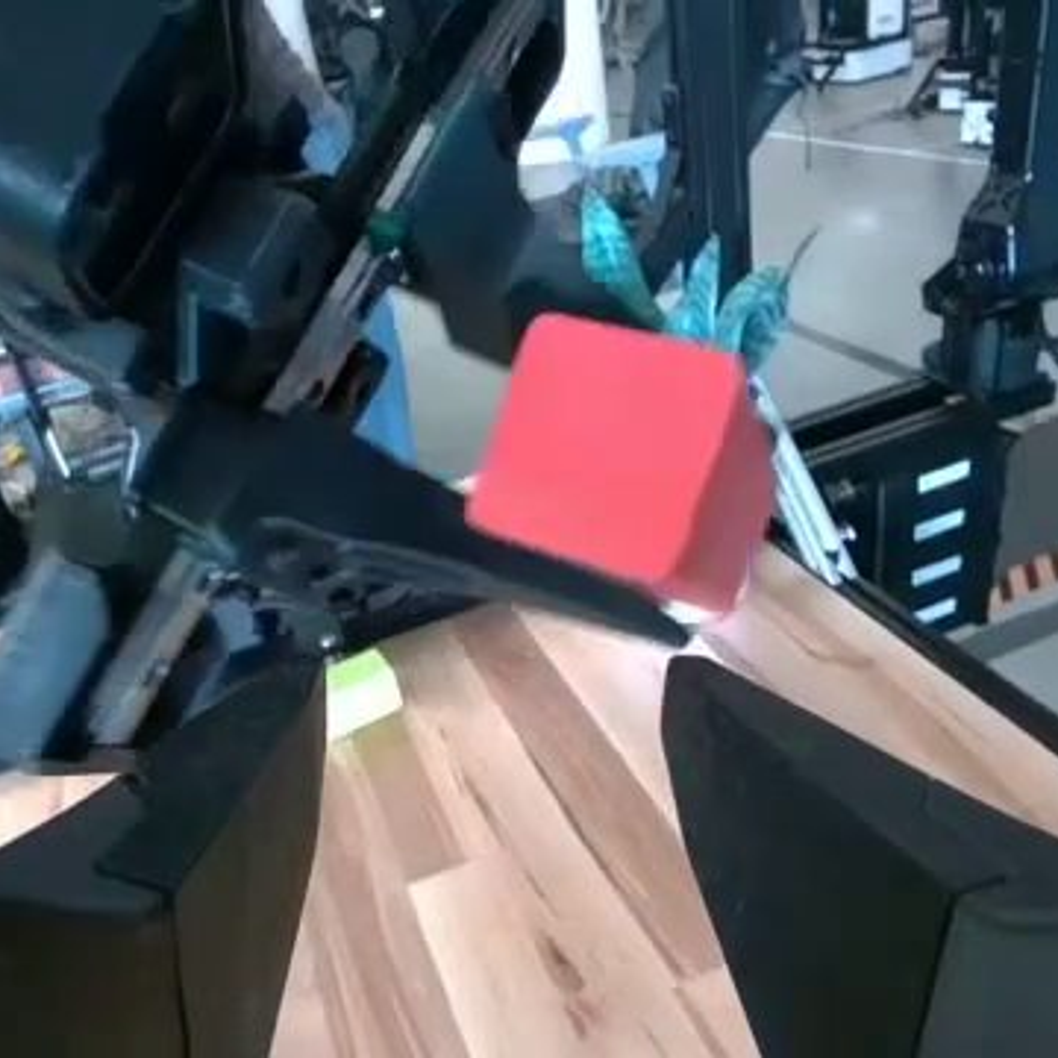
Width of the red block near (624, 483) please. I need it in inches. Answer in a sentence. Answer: Measured across, the red block near (624, 483) comes to 1.6 in.
